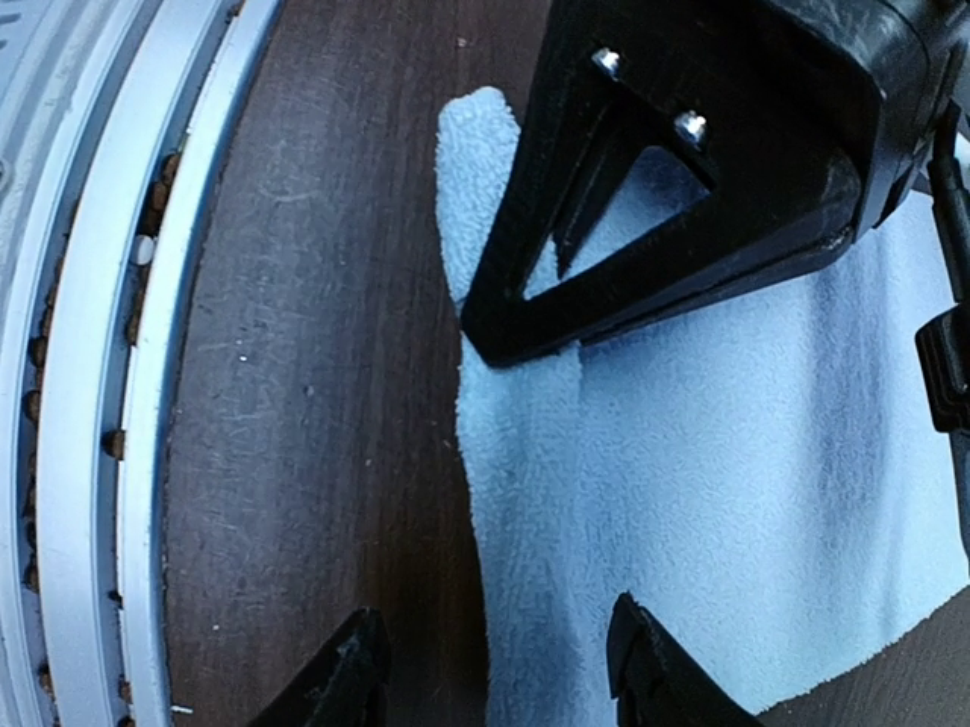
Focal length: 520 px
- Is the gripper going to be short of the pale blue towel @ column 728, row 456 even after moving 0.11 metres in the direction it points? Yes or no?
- No
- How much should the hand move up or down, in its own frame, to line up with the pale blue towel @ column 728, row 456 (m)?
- 0.01 metres up
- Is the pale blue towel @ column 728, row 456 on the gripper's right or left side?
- Right
